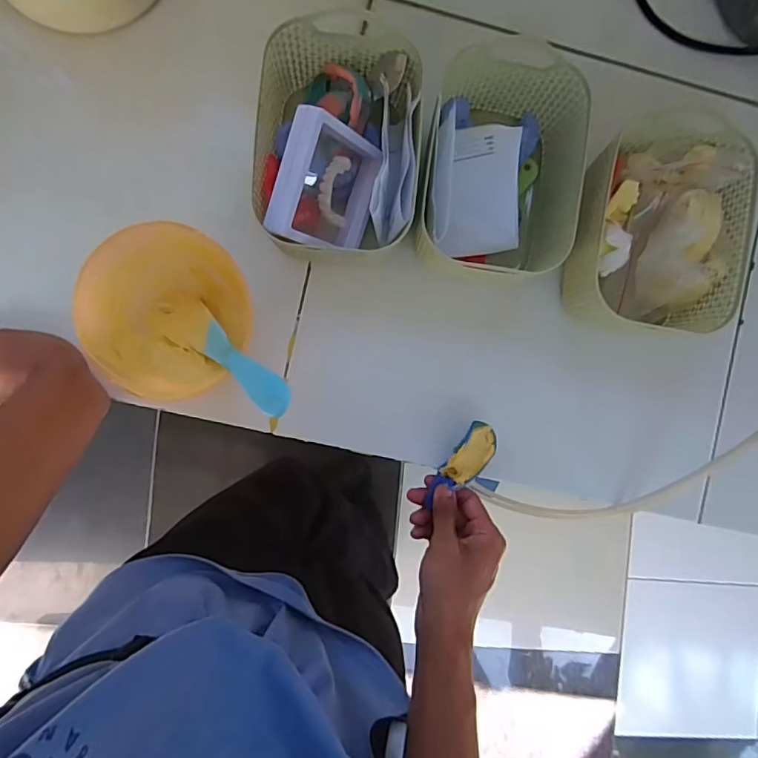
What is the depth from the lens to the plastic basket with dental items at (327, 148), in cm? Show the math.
Opposite edges: (336, 11), (336, 252)
Physical size parallel to the image plane ≈ 19.0 cm
Size in pixels = 252 − 11 = 241 px
Focal length ≈ 520 px
Distance = focal length × physical size ÷ size in pixels = 520 × 19.0 ÷ 241 = 41.0 cm
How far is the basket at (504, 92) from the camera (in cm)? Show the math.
Opposite edges: (523, 36), (489, 276)
Physical size parallel to the image plane ≈ 20.0 cm
Size in pixels = √((523 − 489)² + (276 − 36)²) = 242 px
Distance = focal length × physical size ÷ size in pixels = 520 × 20.0 ÷ 242 = 43.0 cm
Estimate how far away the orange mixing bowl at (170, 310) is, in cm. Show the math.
Opposite edges: (162, 221), (162, 403)
Physical size parallel to the image plane ≈ 14.0 cm
Size in pixels = 403 − 221 = 182 px
Distance = focal length × physical size ÷ size in pixels = 520 × 14.0 ÷ 182 = 40.0 cm
